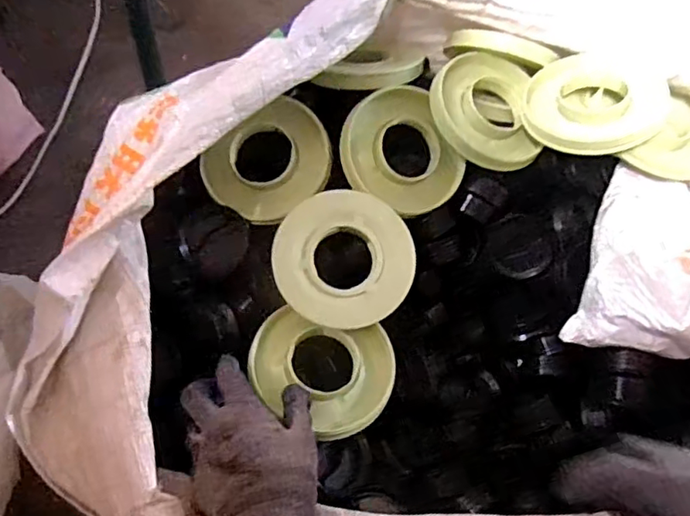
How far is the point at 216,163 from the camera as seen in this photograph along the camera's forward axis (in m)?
0.57

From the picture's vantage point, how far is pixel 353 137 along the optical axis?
57.4 centimetres

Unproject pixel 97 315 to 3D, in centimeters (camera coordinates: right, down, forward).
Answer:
(-20.1, 4.7, 47.7)

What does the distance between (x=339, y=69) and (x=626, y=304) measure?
1.149 ft

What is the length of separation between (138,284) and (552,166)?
0.41 metres

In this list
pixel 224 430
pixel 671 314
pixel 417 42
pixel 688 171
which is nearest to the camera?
pixel 224 430

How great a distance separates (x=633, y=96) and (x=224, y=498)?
1.647 ft

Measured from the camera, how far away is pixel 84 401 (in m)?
0.44

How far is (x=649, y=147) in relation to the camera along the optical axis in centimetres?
54.3

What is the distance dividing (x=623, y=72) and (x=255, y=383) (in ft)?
1.50

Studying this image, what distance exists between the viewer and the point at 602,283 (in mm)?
541

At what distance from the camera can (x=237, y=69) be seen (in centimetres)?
46.9

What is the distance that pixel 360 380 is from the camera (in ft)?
1.73

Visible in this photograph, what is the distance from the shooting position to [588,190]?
59.4 centimetres

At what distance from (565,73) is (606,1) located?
0.07 m

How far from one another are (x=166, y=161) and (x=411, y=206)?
0.25 m

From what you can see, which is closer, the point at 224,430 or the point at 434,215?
the point at 224,430

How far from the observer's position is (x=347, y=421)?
20.06 inches

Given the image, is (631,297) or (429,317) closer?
(631,297)

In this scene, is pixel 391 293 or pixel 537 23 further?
pixel 537 23

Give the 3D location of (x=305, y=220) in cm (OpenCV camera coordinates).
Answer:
(-3.6, -3.5, 54.4)

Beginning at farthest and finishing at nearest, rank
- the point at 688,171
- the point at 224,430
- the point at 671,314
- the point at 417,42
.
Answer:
the point at 417,42 > the point at 688,171 > the point at 671,314 > the point at 224,430

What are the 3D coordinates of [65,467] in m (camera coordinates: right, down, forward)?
(-0.212, 0.160, 0.445)
